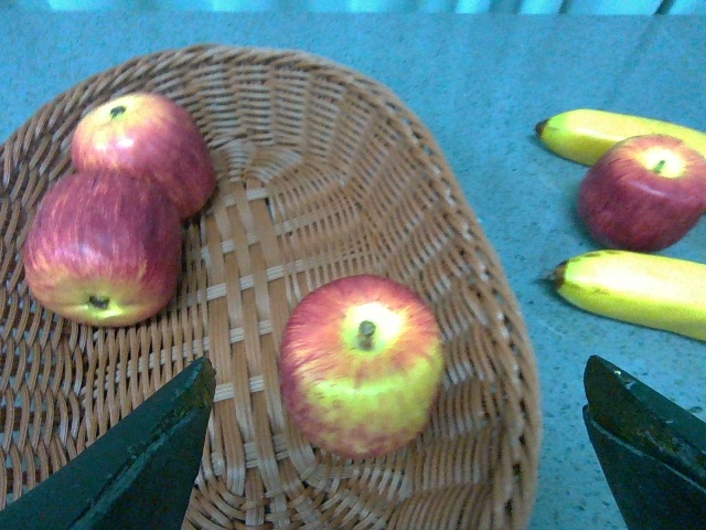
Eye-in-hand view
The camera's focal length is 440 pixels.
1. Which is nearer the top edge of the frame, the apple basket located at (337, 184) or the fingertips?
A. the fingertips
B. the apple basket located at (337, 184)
B
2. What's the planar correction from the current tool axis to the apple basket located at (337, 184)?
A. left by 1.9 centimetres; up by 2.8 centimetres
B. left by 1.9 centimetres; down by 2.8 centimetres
B
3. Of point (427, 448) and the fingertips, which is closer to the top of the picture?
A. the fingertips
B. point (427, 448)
A
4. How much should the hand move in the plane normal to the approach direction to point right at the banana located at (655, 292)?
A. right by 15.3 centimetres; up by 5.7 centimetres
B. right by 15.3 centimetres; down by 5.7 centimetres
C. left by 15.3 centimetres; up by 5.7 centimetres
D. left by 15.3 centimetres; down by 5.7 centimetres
B
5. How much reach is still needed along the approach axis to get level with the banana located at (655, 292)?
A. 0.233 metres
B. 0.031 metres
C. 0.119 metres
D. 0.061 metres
C
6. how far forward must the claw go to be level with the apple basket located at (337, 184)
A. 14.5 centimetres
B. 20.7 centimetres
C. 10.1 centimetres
B
